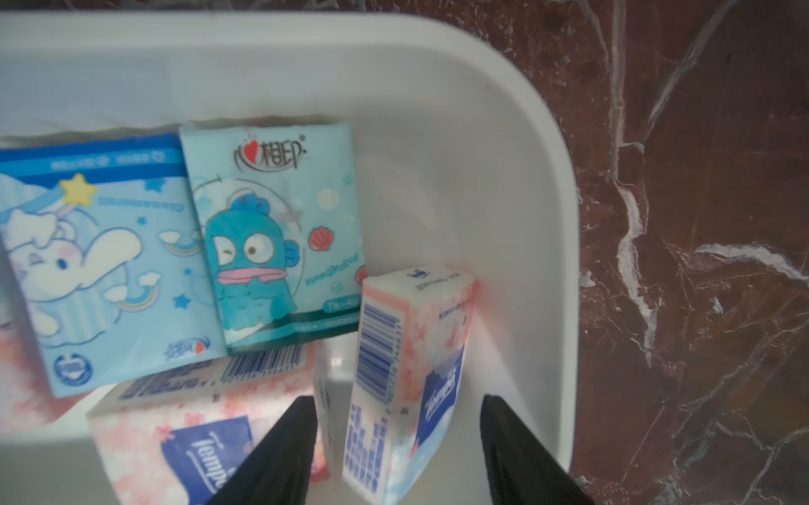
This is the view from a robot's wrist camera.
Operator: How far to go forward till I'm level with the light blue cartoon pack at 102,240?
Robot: 0.016 m
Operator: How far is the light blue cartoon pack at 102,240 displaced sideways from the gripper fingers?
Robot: Left: 0.092 m
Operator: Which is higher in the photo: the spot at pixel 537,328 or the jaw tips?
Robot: The spot at pixel 537,328
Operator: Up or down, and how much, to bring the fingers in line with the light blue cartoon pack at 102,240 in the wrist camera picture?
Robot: Up: 0.051 m
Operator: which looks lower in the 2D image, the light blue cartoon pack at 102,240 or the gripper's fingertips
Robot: The gripper's fingertips
